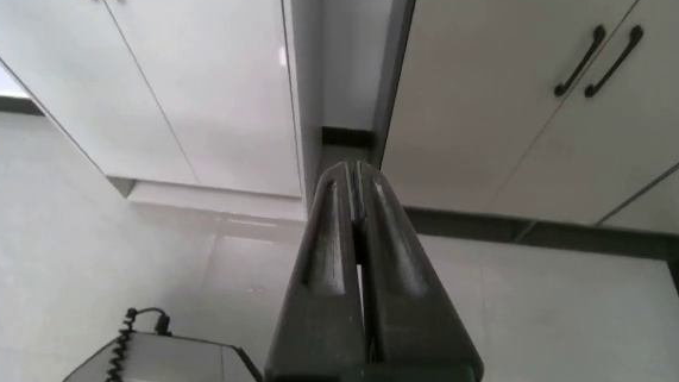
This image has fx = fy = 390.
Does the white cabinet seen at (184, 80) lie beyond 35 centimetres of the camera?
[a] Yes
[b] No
a

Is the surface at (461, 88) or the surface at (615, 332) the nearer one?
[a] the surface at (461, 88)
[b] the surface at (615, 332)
a

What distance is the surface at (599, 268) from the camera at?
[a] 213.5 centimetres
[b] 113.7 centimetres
b

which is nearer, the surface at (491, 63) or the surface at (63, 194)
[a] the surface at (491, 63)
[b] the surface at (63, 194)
a

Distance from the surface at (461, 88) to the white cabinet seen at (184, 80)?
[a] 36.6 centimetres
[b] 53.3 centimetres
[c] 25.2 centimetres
b

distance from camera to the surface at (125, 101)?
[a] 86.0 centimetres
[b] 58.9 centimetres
a

